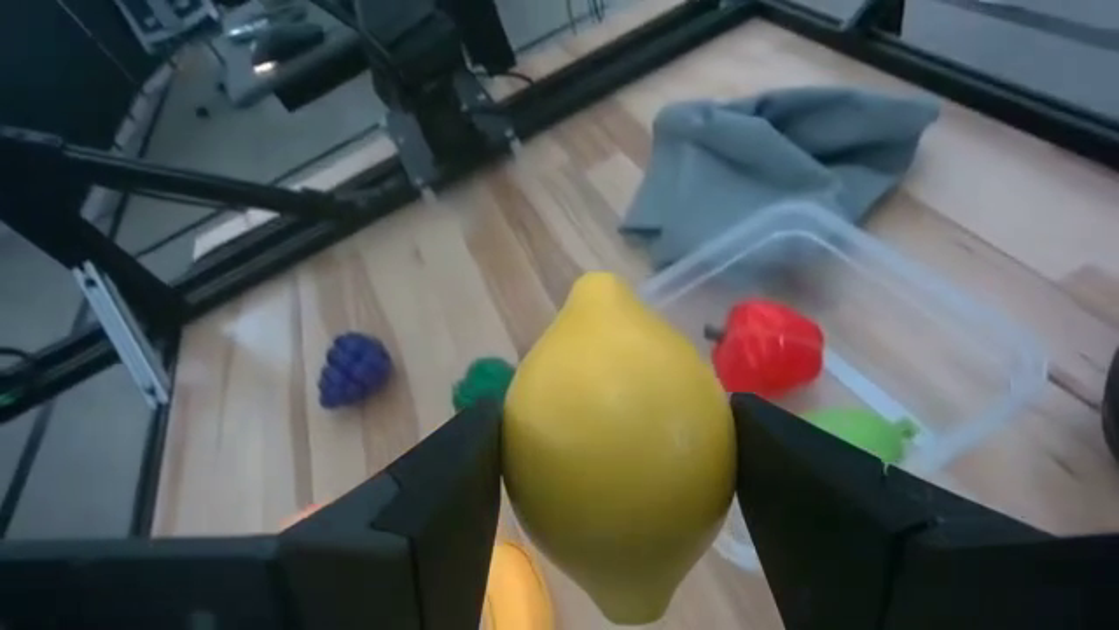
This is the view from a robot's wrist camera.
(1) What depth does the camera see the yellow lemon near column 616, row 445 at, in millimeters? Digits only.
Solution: 88
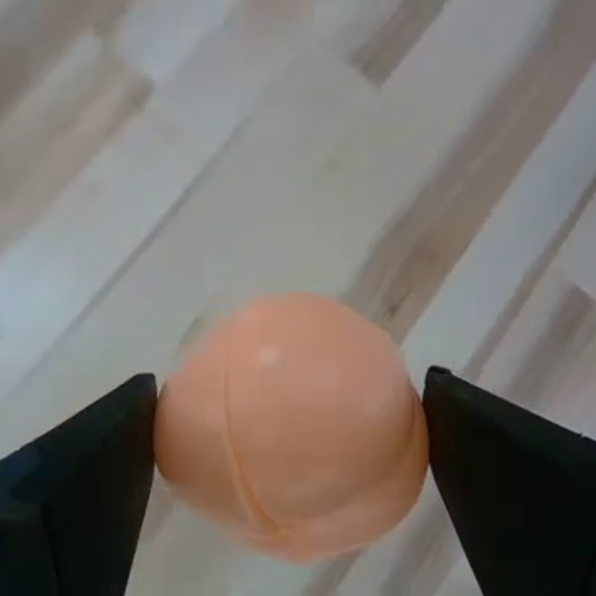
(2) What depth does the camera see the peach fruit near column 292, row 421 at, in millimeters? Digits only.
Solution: 88
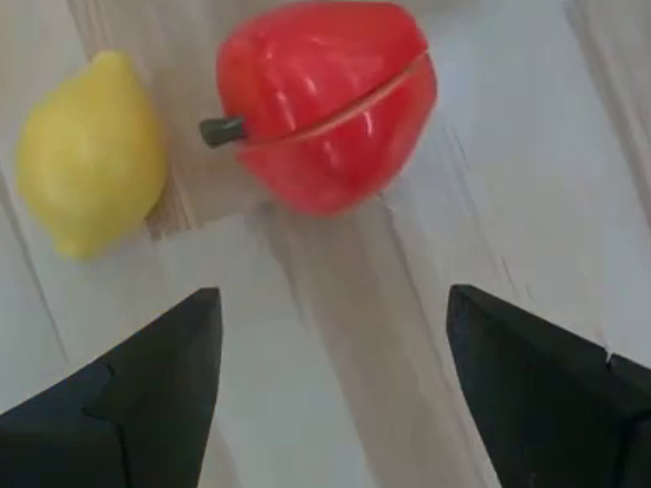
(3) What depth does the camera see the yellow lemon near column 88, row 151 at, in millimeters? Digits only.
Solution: 150
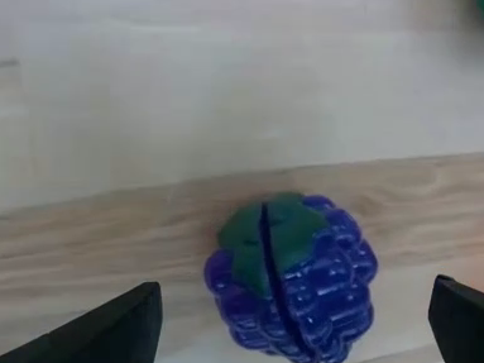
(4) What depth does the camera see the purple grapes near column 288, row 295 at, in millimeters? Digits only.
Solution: 102
